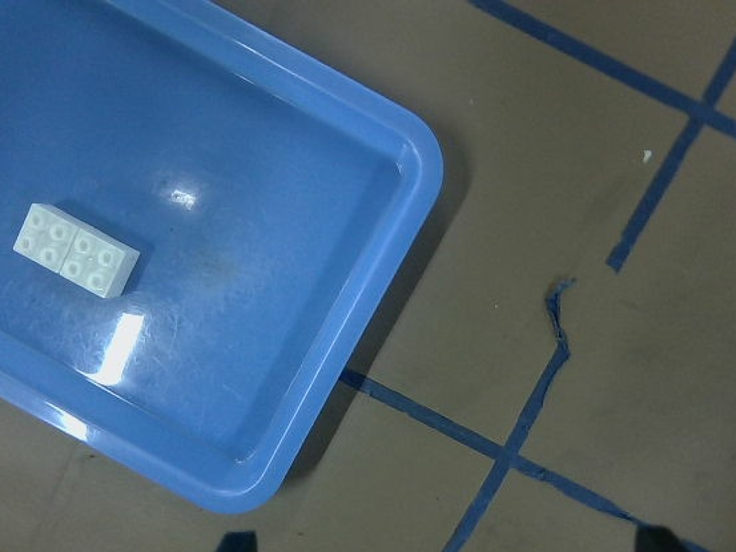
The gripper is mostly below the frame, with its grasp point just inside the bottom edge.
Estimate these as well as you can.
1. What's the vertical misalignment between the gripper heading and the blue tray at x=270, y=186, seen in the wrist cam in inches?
up by 4.5 inches
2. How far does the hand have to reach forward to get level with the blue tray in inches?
9.3 inches
